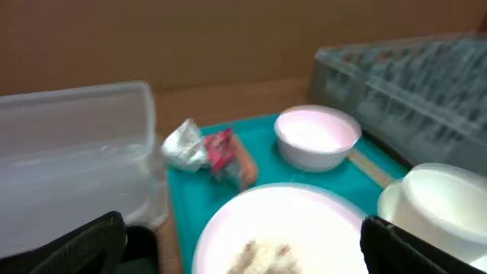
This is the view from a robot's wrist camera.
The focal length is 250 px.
Prompt: How much space is there between your fingertips and the white bowl at (318, 132)?
[A] 90 millimetres
[B] 47 millimetres
[C] 335 millimetres
[D] 174 millimetres
Response: C

Prompt: Should you shift left or right to be lined up with the white cup at (434, 205)?
[A] left
[B] right
Response: B

Prompt: Would you say the pale pink bowl at (293, 213) is less than 300 millimetres from the gripper's fingertips?
[A] No
[B] Yes
Response: B

Prompt: How far forward until the jaws are level with the white cup at (434, 205)?
[A] 122 millimetres
[B] 72 millimetres
[C] 42 millimetres
[D] 25 millimetres
Response: A

